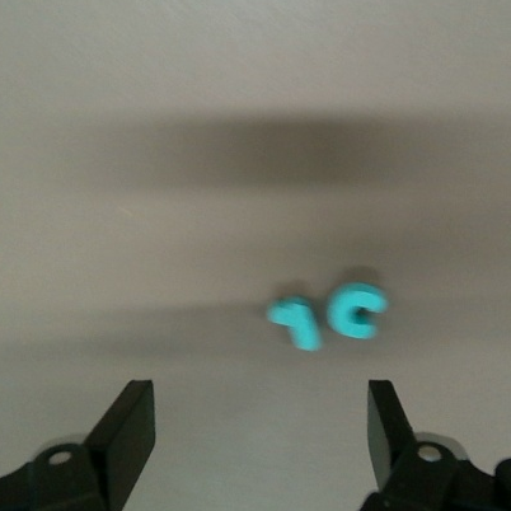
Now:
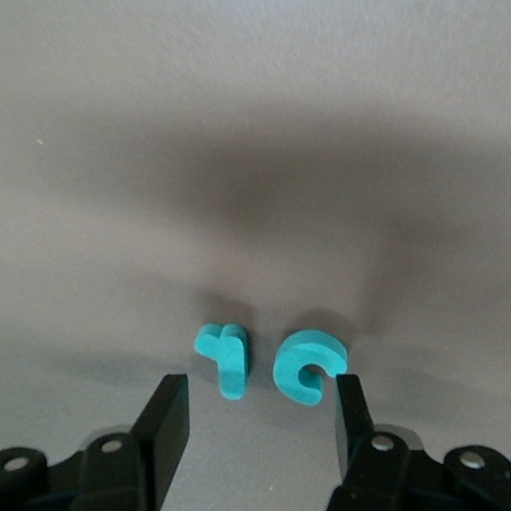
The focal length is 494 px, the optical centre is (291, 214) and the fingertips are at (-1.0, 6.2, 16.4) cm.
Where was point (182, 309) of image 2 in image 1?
[249, 281]
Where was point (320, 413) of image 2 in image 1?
[378, 343]
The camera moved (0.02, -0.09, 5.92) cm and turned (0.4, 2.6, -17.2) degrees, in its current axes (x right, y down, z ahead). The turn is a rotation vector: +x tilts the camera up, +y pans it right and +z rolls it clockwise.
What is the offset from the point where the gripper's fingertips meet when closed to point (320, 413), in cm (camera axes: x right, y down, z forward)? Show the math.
Same point in image 1: (378, 343)
Lens distortion: small
Without the rotation = (378, 343) rotated by (-0.4, -2.6, 17.2) degrees = (313, 363)
Disparity in y = 363 - 413 = -50 px
Pixels from centre = 363 - 214 = 149 px
Depth = (focal length * move down - pixels from centre * move ahead) / disparity = (494 * (-0.09) - 149 * 5.92) / (-50) = (-44.46 - 882.08) / (-50) = -926.54 / (-50) = 18.5 cm
Right of the camera = (x - centre x) * depth / focal length = (320 - 291) * 18.5 / 494 = 1.1 cm
Down from the camera = (y - centre y) * depth / focal length = (413 - 214) * 18.5 / 494 = 7.5 cm
Offset = (right, down, depth) - fingertips = (1.1, 7.5, 18.5) - (-1.0, 6.2, 16.4) = (2.1, 1.3, 2.1) cm
Between the fingers? no
